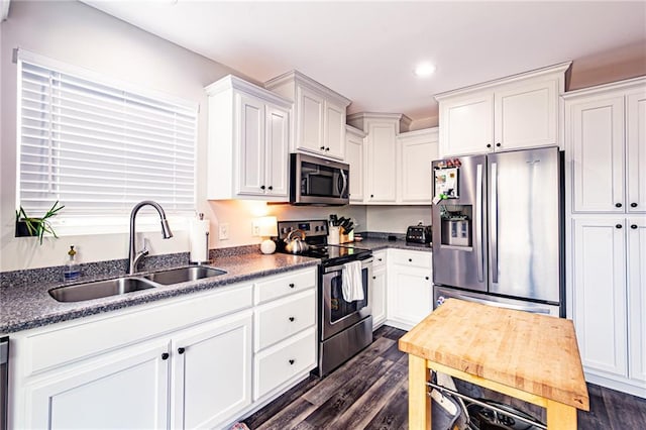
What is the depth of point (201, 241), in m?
2.053
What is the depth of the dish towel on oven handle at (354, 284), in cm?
243.8
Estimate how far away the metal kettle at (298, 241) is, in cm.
257.4
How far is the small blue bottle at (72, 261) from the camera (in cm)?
157.8
